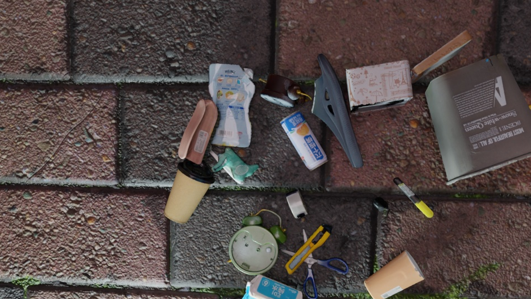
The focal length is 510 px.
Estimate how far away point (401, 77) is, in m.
1.036
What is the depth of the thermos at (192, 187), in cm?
119.9
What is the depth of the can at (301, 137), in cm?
117.9
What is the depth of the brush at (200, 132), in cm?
116.2
